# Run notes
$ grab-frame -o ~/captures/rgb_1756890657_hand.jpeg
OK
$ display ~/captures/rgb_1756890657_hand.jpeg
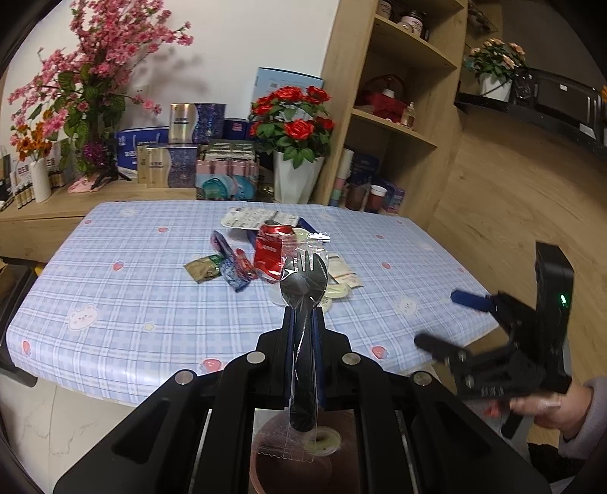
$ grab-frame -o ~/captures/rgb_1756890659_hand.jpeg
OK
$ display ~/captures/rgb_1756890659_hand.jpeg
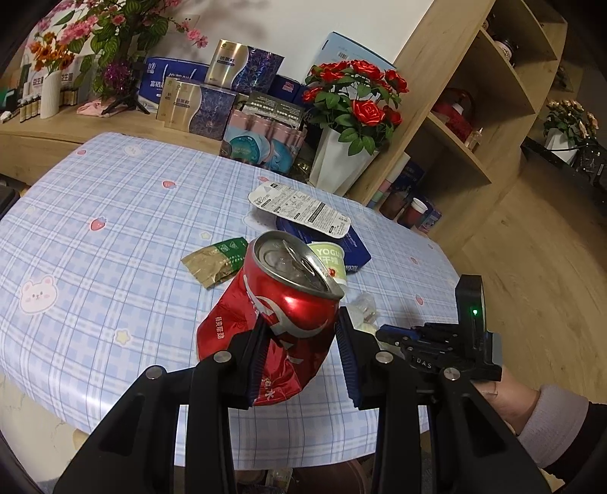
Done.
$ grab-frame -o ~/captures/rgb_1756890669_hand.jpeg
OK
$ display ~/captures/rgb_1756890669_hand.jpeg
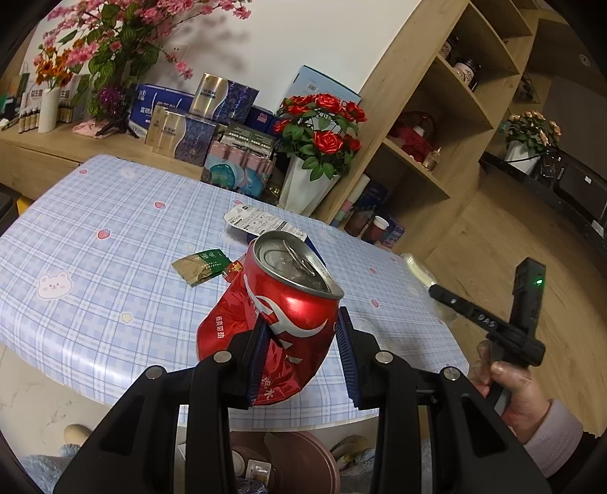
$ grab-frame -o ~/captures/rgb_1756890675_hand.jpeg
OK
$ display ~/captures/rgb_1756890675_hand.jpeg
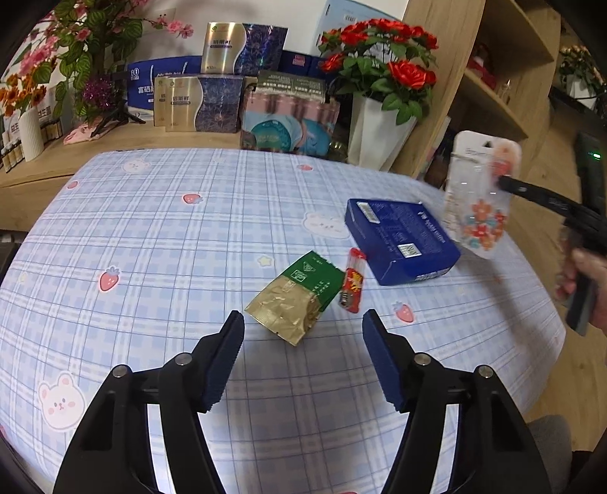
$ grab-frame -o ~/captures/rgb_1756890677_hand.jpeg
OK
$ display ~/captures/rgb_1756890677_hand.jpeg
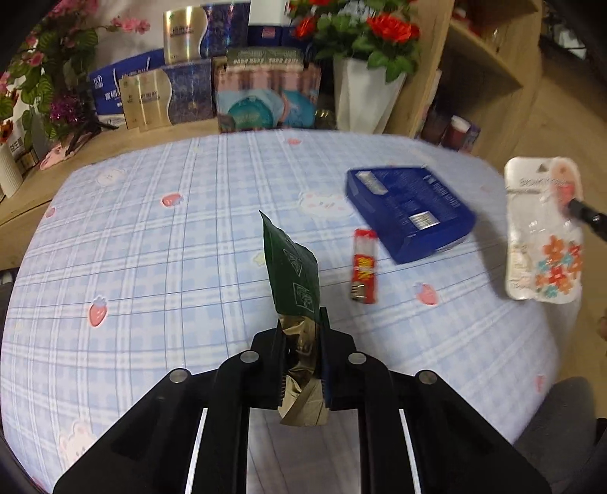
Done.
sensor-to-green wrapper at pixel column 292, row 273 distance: 10.6 centimetres
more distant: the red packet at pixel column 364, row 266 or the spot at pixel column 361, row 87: the spot at pixel column 361, row 87
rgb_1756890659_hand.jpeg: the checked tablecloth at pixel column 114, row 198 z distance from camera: 28.2 centimetres
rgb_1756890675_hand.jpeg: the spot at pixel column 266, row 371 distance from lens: 16.8 centimetres
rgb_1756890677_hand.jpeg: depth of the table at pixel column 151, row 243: 20.8 centimetres
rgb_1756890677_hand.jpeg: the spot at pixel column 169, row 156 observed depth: 31.7 centimetres
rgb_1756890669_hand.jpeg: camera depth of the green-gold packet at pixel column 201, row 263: 36.4 centimetres
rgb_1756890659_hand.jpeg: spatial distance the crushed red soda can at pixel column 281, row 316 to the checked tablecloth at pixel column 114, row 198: 36.4 centimetres
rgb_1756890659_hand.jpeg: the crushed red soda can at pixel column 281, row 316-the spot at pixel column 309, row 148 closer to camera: the crushed red soda can at pixel column 281, row 316
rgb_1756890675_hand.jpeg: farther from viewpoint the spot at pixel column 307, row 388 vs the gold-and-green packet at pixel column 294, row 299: the gold-and-green packet at pixel column 294, row 299
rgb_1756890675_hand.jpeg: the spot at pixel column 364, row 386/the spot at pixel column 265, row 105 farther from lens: the spot at pixel column 265, row 105
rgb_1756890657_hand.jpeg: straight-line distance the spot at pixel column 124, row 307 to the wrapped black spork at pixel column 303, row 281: 34.3 centimetres
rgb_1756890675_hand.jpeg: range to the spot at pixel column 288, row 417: 14.5 centimetres
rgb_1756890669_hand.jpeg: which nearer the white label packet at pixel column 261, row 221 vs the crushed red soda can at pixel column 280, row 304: the crushed red soda can
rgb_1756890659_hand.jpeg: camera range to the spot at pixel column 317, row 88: 53.4 centimetres
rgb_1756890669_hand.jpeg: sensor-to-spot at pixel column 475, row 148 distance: 69.0 centimetres
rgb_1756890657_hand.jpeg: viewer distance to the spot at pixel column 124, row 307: 29.4 centimetres
